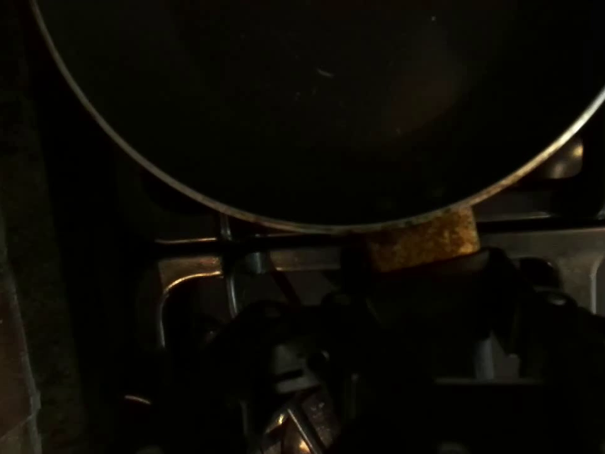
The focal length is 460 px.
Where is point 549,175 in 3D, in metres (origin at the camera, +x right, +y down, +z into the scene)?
(0.119, -0.025, 0.214)

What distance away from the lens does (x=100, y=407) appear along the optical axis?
0.955 ft

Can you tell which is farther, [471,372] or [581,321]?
[471,372]

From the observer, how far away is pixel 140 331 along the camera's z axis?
0.243m

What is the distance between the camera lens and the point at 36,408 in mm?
294

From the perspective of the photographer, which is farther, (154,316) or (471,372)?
(154,316)

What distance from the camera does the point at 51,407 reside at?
0.968 ft

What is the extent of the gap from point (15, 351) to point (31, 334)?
0.012 meters

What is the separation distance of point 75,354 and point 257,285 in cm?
12.7

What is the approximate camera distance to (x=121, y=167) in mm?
243

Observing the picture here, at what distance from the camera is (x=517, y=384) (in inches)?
3.65

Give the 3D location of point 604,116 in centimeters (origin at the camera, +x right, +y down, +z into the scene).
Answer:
(13.6, -5.0, 20.0)

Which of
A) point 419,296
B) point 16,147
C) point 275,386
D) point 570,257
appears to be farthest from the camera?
point 16,147

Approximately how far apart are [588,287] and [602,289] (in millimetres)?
28

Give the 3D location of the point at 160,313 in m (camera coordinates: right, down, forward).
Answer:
(-0.072, 0.044, 0.241)

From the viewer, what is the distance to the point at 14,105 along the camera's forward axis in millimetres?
271

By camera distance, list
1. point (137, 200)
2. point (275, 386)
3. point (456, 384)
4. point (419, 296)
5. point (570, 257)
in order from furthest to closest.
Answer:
point (137, 200) > point (570, 257) > point (419, 296) > point (275, 386) > point (456, 384)

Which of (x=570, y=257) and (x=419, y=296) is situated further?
(x=570, y=257)

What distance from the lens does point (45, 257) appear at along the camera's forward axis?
0.281 meters

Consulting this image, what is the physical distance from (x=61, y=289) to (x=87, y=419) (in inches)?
3.26

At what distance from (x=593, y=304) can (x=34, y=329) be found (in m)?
0.312

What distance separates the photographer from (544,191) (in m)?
0.217
